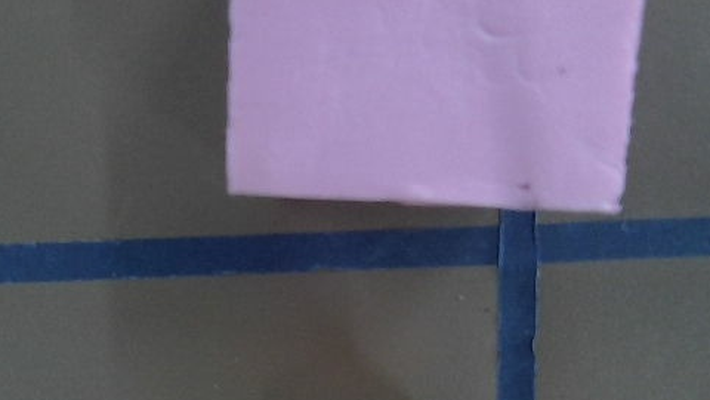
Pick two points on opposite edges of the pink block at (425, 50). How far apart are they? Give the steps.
Real size ≈ 6.1 cm
Endpoints: (231, 46), (636, 56)
Size in the image = √((636 − 231)² + (56 − 46)²) = 405 px
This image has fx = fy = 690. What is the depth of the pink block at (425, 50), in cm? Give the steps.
Distance = focal length × real size ÷ size in the image = 690 × 6.1 ÷ 405 = 10.4 cm
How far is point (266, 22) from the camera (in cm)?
10.2
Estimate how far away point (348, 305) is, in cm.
17.0
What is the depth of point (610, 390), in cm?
17.6
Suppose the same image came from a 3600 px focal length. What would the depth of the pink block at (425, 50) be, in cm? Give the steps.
Distance = focal length × real size ÷ size in the image = 3600 × 6.1 ÷ 405 = 54.2 cm
